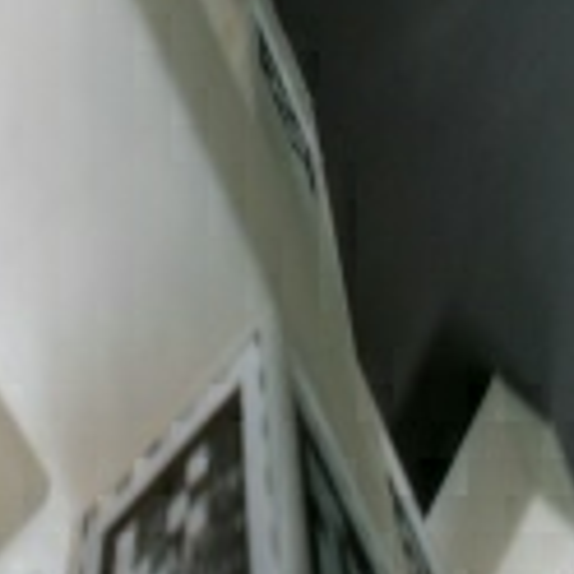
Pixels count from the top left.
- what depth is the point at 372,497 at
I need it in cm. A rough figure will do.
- 10 centimetres.
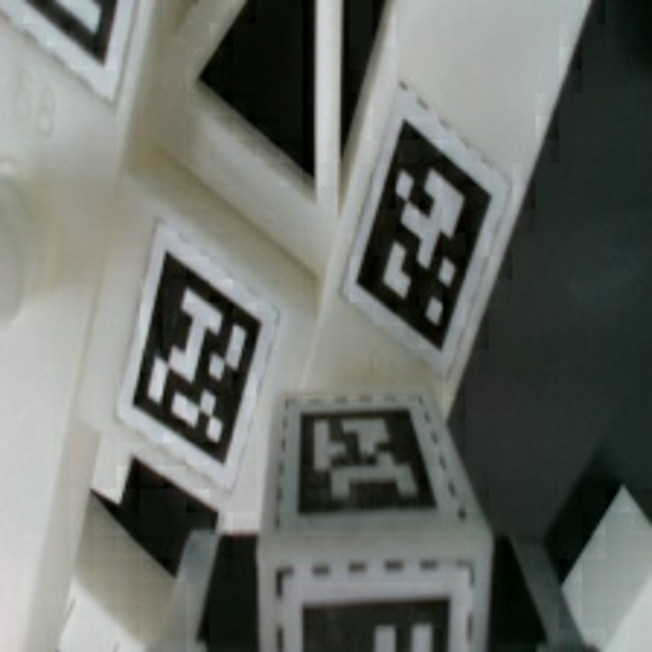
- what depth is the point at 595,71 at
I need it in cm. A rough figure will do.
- 18 centimetres.
